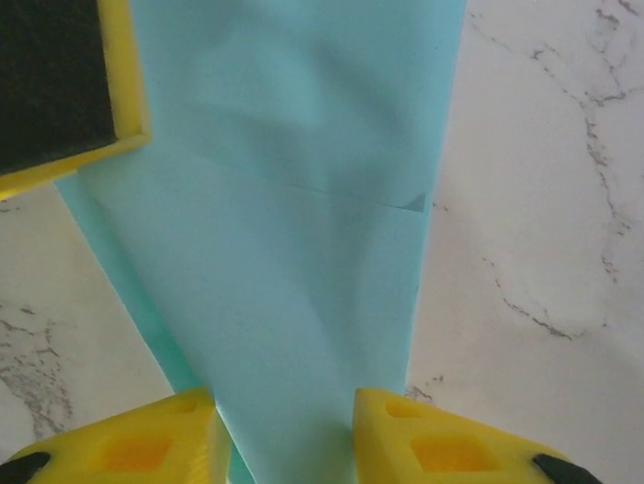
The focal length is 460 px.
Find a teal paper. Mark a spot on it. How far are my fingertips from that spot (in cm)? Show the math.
Where the fingertips would meet: at (294, 410), depth ≈ 9.3 cm
Teal paper: at (267, 222), depth ≈ 10.4 cm
Forward = object depth - fingertip depth = 10.4 - 9.3 = 1.1 cm
Right of the fingertips ≈ -0.6 cm
Down from the fingertips ≈ -3.9 cm
Total distance = √(forward² + right² + down²) = √(1.1² + (-0.6)² + (-3.9)²) = 4.1 cm
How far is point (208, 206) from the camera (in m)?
0.103
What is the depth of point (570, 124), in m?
0.118
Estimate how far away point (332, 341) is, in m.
0.102
